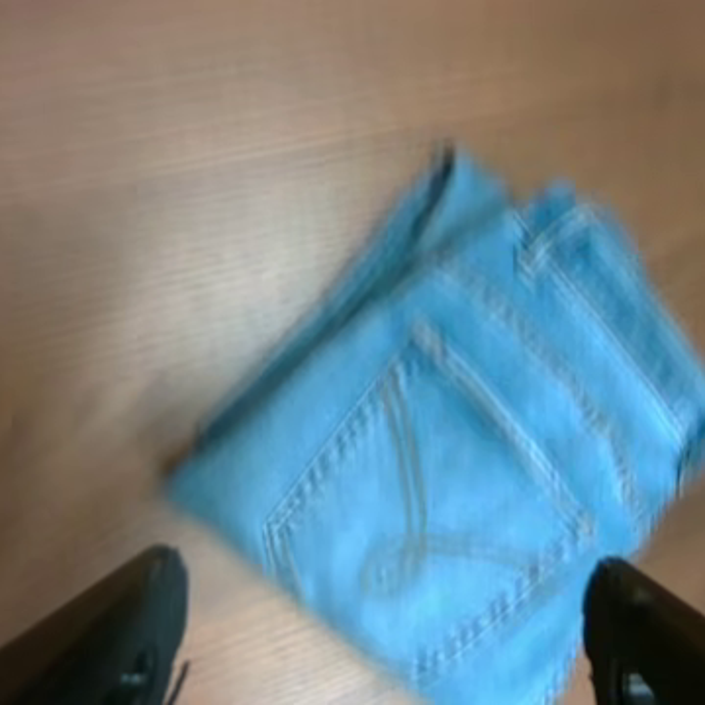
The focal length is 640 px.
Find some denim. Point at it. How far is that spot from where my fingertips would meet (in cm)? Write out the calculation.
Where the fingertips would meet: pixel (382, 579), depth ~ 9.5 cm
Denim: pixel (455, 449), depth ~ 29.9 cm
Forward = object depth - fingertip depth = 29.9 - 9.5 = 20.4 cm
Right of the fingertips ~ 3.2 cm
Down from the fingertips ~ 1.1 cm
Total distance = sqrt(forward**2 + right**2 + down**2) = sqrt(20.4**2 + 3.2**2 + 1.1**2) = 20.7 cm
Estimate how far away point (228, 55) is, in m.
0.316
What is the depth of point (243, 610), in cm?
32.0
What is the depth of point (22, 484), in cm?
28.5
